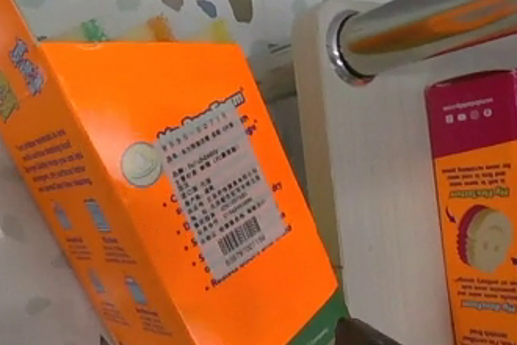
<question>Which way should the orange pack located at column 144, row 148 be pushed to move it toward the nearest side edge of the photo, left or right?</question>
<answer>Left.</answer>
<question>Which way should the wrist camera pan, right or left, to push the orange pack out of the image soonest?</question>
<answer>Right.</answer>
